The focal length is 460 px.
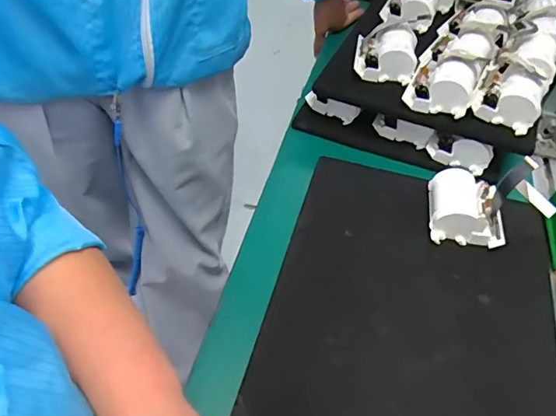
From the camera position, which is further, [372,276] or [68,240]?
[372,276]

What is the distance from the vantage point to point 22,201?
0.310 meters

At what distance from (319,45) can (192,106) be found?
263mm

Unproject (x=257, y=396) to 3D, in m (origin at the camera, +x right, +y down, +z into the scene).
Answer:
(-0.016, 0.148, 0.361)

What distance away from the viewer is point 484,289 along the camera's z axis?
43.2cm

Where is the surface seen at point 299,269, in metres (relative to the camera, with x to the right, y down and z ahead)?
(0.020, 0.057, 0.428)

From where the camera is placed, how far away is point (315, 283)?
42.2 cm

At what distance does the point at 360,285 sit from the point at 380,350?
61 millimetres

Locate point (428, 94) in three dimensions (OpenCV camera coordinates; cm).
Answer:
(16.4, -12.4, 50.4)

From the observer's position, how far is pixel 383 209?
49.4 centimetres

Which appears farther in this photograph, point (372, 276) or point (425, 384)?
point (372, 276)

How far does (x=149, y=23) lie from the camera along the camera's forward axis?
19.07 inches

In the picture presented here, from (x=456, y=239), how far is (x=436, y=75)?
0.181 m

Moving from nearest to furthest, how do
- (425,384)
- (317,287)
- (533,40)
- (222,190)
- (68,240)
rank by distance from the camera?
1. (68,240)
2. (425,384)
3. (317,287)
4. (533,40)
5. (222,190)

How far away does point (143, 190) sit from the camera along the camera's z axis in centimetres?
73.1

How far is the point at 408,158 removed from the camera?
55.8cm

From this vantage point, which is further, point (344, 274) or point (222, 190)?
point (222, 190)

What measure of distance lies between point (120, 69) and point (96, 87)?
4.6 centimetres

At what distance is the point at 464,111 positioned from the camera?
0.497m

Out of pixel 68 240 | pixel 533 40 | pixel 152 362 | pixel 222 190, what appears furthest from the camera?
pixel 222 190

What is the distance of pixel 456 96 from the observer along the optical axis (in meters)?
0.490

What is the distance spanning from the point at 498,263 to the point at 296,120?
0.291 metres

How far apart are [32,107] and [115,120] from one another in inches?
3.86
